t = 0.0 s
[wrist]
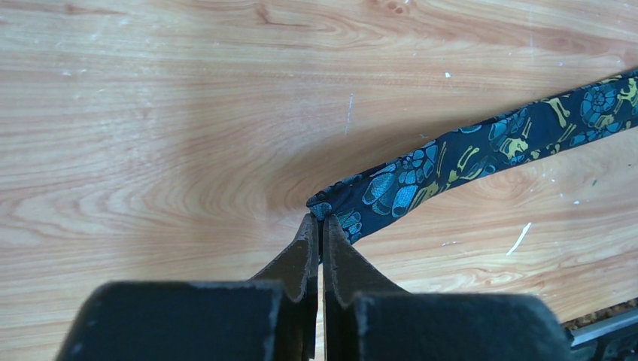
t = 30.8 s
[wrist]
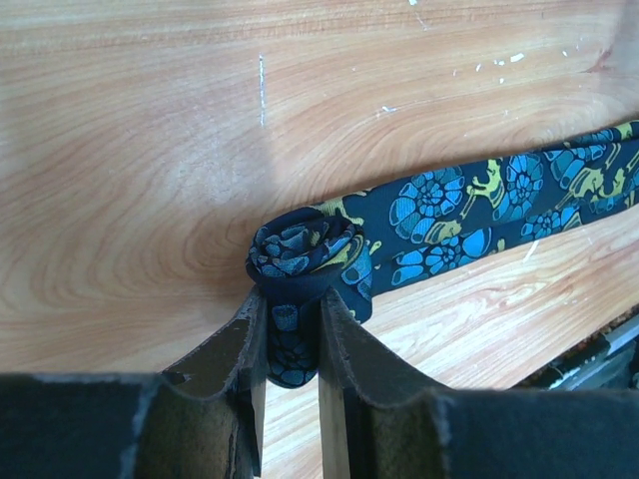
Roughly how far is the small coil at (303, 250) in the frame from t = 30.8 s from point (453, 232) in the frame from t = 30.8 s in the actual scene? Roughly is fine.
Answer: About 9cm, straight-line.
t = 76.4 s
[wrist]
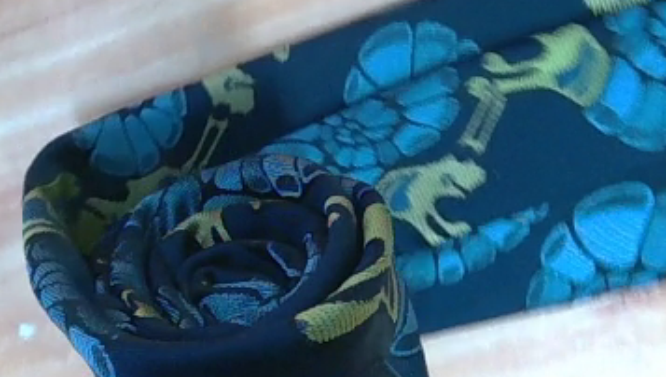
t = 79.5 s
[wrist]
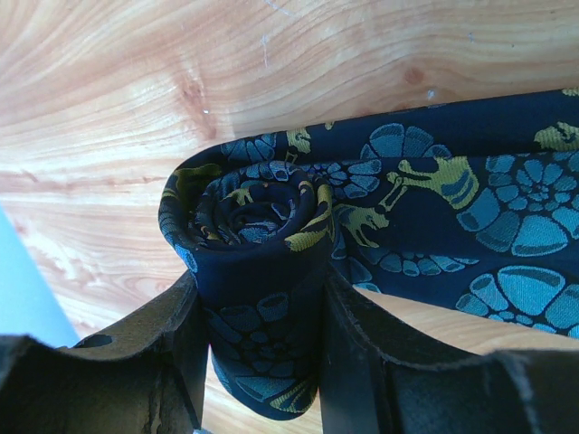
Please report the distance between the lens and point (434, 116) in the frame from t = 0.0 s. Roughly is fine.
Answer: It's roughly 21cm from the lens.
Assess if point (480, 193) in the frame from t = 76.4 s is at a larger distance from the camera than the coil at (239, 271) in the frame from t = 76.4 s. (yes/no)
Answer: yes
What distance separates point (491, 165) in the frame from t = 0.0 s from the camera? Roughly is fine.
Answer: 23cm from the camera.
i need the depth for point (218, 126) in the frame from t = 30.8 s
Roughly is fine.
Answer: Looks like 14cm.
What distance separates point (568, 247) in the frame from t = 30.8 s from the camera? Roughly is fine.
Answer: 29cm from the camera.
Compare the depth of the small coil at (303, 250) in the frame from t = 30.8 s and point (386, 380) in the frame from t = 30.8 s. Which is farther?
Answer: The small coil at (303, 250) in the frame from t = 30.8 s is more distant.
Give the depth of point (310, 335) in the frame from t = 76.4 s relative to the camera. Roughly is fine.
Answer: Roughly 10cm.
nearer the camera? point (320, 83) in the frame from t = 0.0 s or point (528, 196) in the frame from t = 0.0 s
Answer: Point (320, 83) in the frame from t = 0.0 s, by the look of it.
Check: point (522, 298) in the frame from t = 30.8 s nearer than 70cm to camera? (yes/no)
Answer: yes
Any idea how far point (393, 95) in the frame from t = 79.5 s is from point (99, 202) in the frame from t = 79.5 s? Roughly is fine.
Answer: I'd say 21cm.
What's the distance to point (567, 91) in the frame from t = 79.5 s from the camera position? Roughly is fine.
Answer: Maybe 10cm.
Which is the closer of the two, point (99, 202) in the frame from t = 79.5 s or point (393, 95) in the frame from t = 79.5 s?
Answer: It's point (393, 95) in the frame from t = 79.5 s.
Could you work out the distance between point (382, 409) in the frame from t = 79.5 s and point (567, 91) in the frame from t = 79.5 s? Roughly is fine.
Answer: That's roughly 9cm.
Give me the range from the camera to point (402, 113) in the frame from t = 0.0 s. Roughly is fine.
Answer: Looks like 20cm.
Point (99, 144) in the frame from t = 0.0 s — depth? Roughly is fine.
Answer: I'd say 14cm.
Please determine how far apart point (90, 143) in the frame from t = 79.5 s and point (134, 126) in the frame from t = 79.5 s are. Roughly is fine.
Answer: That's roughly 5cm.
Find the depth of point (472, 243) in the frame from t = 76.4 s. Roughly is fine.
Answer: Roughly 18cm.
